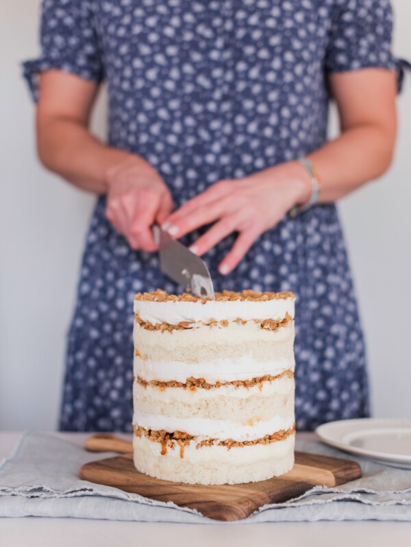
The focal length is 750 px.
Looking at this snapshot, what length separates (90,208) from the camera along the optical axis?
205 centimetres

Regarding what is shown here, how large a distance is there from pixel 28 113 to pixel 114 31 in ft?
2.62

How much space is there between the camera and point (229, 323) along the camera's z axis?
756 mm

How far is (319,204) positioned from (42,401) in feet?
3.50

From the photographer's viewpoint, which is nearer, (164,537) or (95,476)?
(164,537)

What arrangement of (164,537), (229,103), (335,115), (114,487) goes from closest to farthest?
(164,537) < (114,487) < (229,103) < (335,115)

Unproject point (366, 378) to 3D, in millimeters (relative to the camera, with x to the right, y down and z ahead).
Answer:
(291, 191, 1368)

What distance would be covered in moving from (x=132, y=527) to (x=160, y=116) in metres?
0.80

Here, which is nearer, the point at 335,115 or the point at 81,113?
the point at 81,113

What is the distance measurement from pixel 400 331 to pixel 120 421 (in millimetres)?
923

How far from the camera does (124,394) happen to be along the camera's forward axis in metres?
1.33

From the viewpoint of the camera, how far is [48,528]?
69 cm

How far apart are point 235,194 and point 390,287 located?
951 mm

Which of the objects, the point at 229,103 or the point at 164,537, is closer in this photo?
the point at 164,537

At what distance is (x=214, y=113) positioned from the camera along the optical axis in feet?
4.28

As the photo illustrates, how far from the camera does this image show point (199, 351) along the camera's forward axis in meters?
0.76

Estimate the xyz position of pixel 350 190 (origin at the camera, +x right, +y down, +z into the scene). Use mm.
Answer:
(257, -148, 1339)

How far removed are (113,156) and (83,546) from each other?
77 cm

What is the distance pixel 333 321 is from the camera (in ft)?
4.40

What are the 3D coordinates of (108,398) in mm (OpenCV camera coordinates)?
(-173, 224, 1343)

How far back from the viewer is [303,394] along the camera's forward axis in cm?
131

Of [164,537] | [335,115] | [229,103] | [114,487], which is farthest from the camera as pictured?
[335,115]

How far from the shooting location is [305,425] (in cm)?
131
